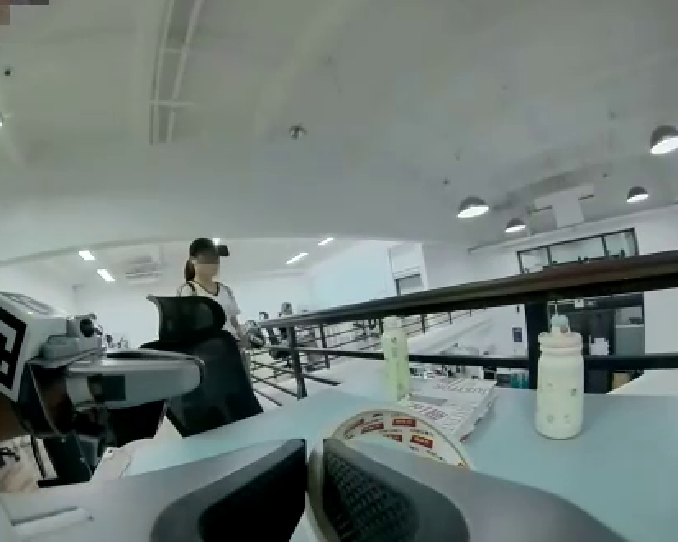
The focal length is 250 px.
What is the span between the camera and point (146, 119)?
2158 millimetres

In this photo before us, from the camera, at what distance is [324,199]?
3.91 m

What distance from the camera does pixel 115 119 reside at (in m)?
1.97

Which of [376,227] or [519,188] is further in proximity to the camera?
[519,188]

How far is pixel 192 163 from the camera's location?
2.79 metres

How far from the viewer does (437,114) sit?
3348 millimetres

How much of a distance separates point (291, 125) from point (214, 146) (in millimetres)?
1058

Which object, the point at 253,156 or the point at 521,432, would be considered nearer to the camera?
the point at 521,432

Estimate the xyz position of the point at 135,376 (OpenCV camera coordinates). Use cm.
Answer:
(-14.9, 7.3, 13.6)

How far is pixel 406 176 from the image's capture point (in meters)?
4.82

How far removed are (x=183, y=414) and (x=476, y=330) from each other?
767.1cm

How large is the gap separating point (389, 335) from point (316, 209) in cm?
346.8

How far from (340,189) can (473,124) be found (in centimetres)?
237.0

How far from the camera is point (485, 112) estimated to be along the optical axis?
328.4cm

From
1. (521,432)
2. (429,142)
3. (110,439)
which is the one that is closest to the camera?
(110,439)

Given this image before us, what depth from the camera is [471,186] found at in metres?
5.33

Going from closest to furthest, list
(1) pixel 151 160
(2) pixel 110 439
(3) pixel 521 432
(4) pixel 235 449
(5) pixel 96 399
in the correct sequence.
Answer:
1. (5) pixel 96 399
2. (2) pixel 110 439
3. (3) pixel 521 432
4. (4) pixel 235 449
5. (1) pixel 151 160

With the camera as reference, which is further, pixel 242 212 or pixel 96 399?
pixel 242 212

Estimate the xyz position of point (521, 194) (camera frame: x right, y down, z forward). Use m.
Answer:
(4.444, -1.987, 5.464)

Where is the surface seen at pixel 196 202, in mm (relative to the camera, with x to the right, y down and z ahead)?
(-1764, -909, 2844)

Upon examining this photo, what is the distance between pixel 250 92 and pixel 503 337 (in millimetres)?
8374

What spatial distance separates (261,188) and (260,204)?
0.760 ft

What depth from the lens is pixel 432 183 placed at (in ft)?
16.81
